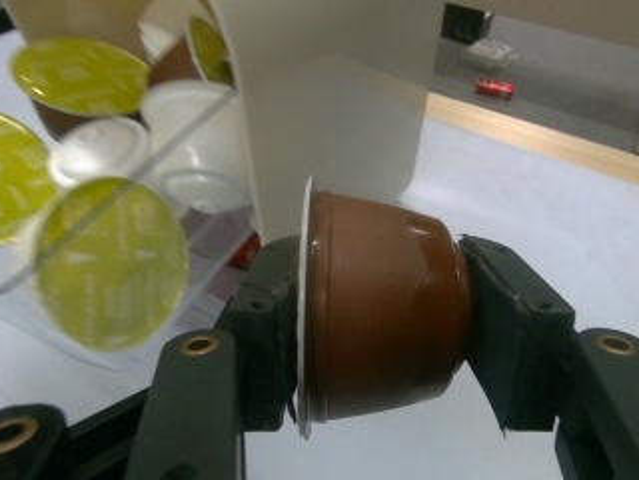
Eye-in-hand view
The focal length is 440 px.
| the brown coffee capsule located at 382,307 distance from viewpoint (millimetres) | 79 |
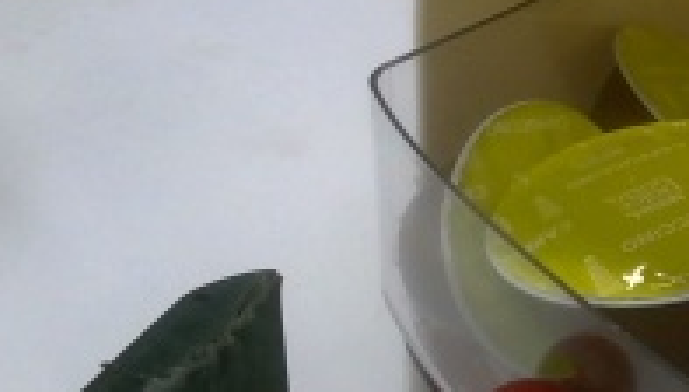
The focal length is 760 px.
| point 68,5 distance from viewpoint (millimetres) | 480 |
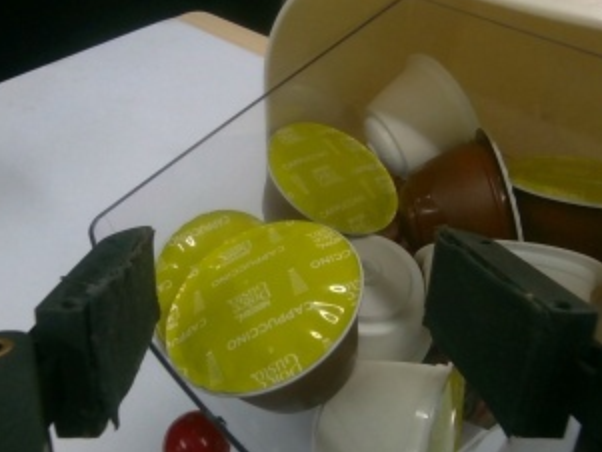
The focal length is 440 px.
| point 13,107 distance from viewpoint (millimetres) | 396 |
